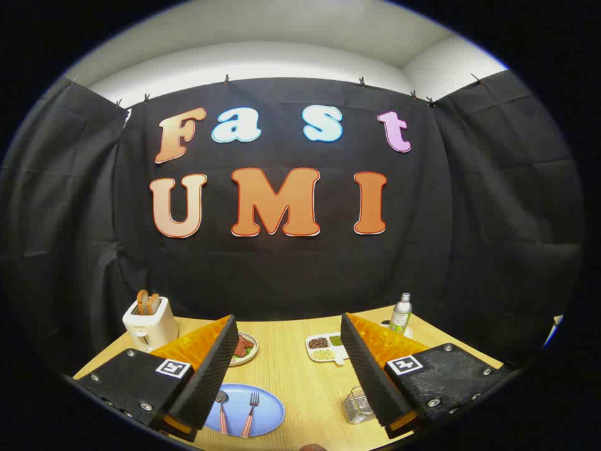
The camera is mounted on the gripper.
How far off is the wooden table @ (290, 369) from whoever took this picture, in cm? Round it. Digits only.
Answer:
22
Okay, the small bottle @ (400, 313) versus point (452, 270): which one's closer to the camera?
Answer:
small bottle @ (400, 313)
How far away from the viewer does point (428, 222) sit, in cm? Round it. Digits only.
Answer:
69
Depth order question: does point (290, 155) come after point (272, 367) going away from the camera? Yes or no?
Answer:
Yes
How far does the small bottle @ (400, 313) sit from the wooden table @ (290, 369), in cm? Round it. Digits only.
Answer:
25
